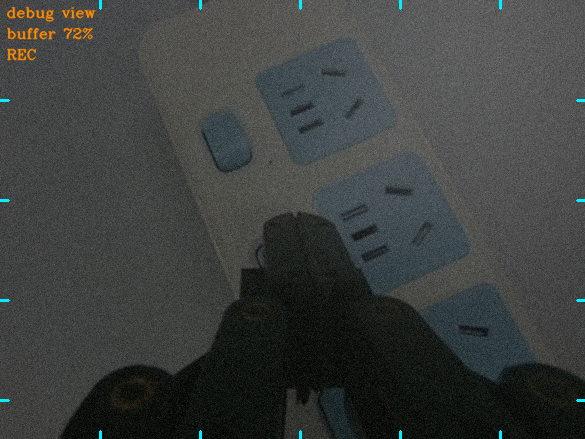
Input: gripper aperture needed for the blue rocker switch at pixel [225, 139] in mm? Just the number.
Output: 11
